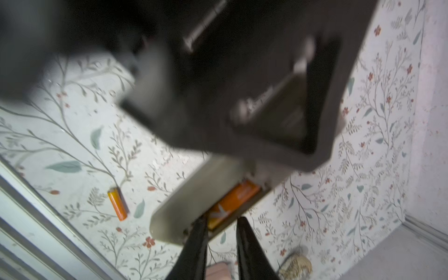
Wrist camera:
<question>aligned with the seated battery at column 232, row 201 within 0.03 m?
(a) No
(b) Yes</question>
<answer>(b) Yes</answer>
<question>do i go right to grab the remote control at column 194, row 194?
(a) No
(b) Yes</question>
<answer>(a) No</answer>
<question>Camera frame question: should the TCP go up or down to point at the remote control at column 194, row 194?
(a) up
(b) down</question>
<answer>(a) up</answer>
